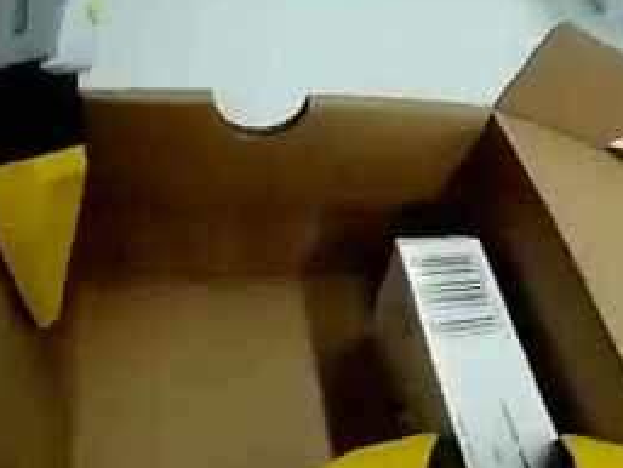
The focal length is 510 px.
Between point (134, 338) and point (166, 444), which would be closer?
point (166, 444)

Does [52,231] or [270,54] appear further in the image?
[270,54]

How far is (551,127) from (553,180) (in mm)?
34

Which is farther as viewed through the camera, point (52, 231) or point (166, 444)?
point (166, 444)

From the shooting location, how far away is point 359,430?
0.18 meters

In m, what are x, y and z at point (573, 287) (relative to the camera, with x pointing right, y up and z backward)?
(0.067, -0.015, -0.119)

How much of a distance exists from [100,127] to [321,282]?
111 mm

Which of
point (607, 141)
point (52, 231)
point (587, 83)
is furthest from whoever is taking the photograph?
point (607, 141)

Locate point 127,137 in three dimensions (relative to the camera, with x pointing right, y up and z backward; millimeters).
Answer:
(-57, 27, -145)

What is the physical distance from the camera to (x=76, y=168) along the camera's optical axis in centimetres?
12.8

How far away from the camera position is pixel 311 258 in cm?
20.1

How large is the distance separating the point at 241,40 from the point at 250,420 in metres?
0.24

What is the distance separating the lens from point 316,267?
0.21 m

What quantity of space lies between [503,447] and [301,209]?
0.10 meters

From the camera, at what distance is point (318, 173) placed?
0.16 meters

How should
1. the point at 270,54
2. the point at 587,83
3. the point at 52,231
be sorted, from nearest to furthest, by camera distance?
the point at 52,231 → the point at 587,83 → the point at 270,54

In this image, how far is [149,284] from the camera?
0.20 m

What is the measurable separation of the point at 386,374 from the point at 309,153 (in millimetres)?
80

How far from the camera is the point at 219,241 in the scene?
0.613ft

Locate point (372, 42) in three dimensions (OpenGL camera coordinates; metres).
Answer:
(0.038, 0.136, -0.347)

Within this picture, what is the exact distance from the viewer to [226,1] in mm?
356

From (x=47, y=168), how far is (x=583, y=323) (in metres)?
0.14

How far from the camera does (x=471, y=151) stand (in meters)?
0.16
